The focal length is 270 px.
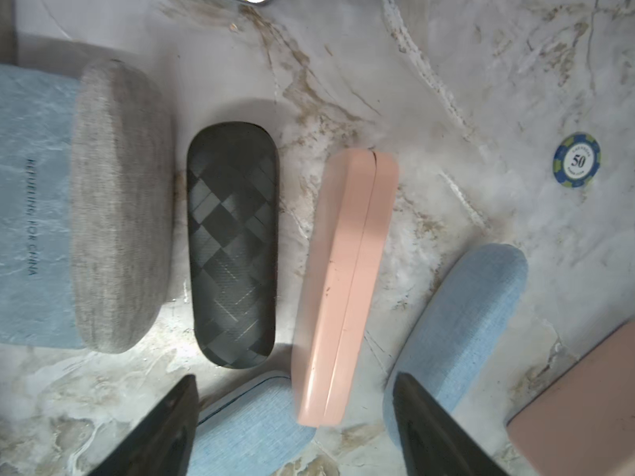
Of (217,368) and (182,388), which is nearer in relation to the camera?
(182,388)

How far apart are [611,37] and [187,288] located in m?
0.378

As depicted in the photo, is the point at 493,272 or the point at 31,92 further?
the point at 493,272

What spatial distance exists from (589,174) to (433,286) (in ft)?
0.513

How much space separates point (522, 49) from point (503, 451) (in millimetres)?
345

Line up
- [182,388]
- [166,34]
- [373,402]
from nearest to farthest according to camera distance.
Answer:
[182,388] < [166,34] < [373,402]

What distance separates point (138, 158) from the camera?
0.137 meters

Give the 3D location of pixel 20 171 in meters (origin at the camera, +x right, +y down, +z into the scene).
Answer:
(-0.173, -0.036, 0.143)

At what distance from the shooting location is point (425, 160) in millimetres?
218

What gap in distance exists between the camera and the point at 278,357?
0.226 meters

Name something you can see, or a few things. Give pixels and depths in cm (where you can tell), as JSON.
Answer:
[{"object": "black woven case", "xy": [231, 243], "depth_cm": 16.6}, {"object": "pink glasses case", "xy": [347, 288]}, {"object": "grey fabric case", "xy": [120, 206], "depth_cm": 13.1}]

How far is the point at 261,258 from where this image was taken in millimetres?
171

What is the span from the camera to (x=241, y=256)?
168mm

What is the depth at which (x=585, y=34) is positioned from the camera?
8.74 inches

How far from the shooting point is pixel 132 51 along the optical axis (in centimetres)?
17.0

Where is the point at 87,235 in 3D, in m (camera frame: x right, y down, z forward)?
(-0.121, -0.001, 0.131)

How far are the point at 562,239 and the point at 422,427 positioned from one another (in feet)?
0.847

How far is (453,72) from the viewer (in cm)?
21.0
